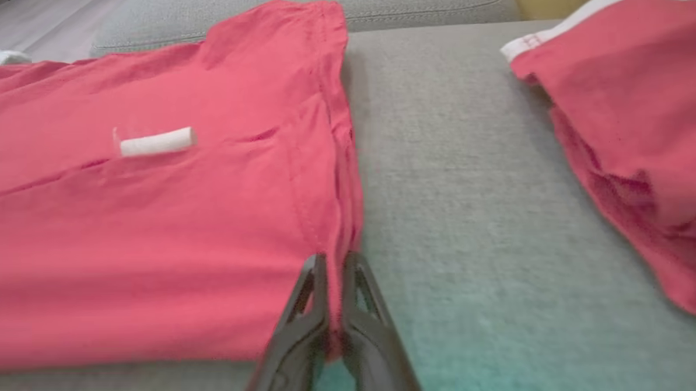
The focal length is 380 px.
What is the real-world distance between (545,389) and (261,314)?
0.250ft

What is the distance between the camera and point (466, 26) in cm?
29.7

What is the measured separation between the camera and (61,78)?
9.53 inches

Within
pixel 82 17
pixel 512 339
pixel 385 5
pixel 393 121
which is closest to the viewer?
pixel 512 339

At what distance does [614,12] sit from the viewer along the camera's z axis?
17.6 centimetres

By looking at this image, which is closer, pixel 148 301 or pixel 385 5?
pixel 148 301

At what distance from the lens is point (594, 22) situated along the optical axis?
17.9 cm

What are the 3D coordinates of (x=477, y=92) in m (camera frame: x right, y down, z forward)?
(0.064, -0.050, 0.200)

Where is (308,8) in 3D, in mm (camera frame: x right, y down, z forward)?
(-26, -120, 261)

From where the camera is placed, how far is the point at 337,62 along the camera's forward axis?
7.76 inches

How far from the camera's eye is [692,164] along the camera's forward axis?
119 mm

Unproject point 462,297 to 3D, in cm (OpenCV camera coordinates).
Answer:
(3.4, 3.0, 11.3)

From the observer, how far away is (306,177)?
0.446ft

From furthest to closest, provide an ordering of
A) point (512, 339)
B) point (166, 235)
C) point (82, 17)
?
1. point (82, 17)
2. point (166, 235)
3. point (512, 339)

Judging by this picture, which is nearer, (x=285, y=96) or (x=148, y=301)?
(x=148, y=301)

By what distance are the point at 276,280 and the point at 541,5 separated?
20.10 inches

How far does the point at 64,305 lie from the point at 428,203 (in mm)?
126

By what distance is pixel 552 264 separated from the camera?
4.72 inches

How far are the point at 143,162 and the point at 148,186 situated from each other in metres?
0.015

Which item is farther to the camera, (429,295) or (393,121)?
(393,121)

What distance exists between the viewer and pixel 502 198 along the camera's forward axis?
0.142 metres

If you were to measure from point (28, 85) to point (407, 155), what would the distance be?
237mm

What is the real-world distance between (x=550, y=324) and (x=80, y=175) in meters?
0.176
